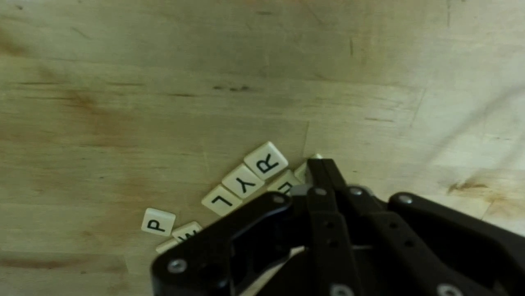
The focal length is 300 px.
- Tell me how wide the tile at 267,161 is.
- about 0.019 meters
